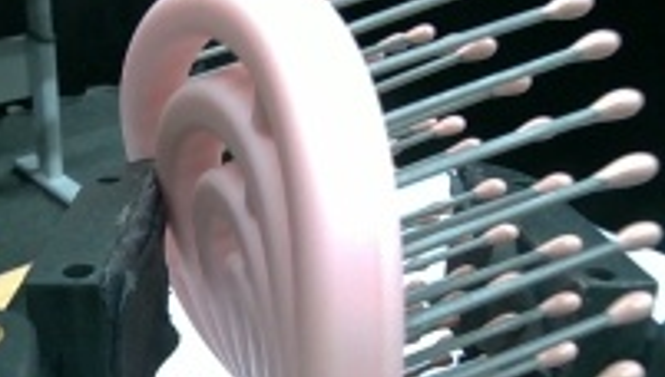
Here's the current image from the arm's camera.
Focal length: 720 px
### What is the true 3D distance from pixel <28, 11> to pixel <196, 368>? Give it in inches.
58.2

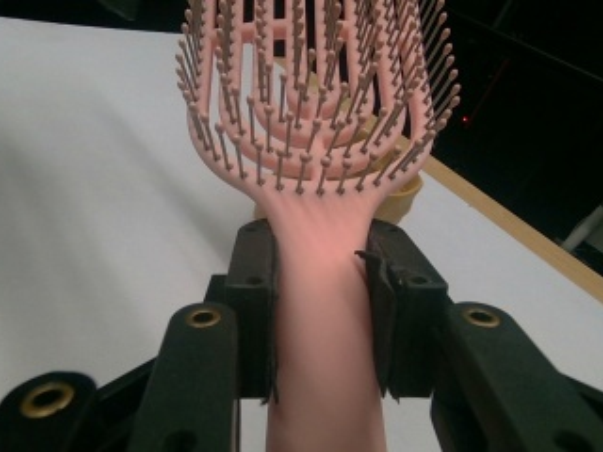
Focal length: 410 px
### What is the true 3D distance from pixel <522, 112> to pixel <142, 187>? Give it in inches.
66.2

